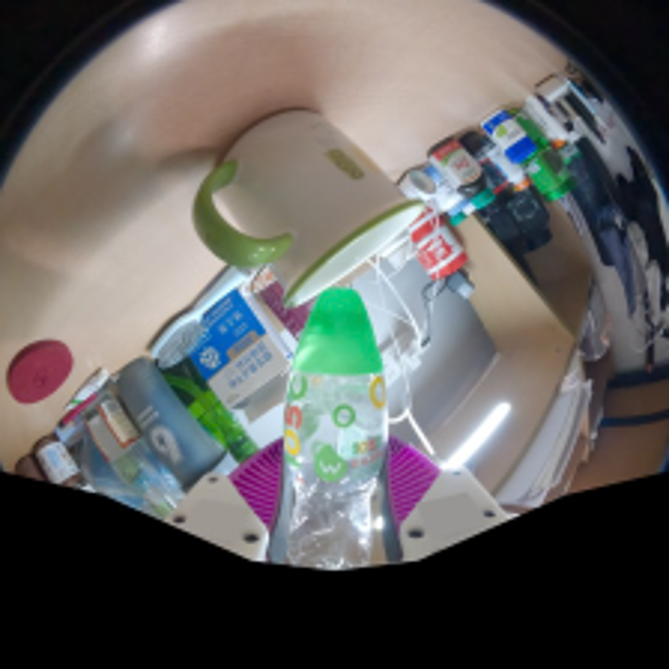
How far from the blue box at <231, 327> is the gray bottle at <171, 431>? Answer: 6.2 inches
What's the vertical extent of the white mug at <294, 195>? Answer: 3.7 inches
